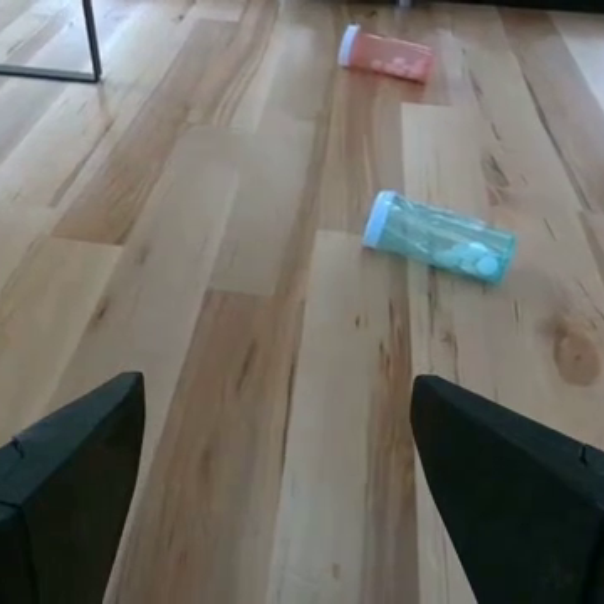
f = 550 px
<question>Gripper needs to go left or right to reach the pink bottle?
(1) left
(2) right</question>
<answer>2</answer>
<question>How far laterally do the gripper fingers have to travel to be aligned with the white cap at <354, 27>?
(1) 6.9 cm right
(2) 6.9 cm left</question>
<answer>1</answer>
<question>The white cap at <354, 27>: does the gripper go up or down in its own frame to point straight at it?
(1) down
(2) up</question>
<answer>2</answer>
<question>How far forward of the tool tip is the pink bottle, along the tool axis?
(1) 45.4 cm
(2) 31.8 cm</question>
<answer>2</answer>
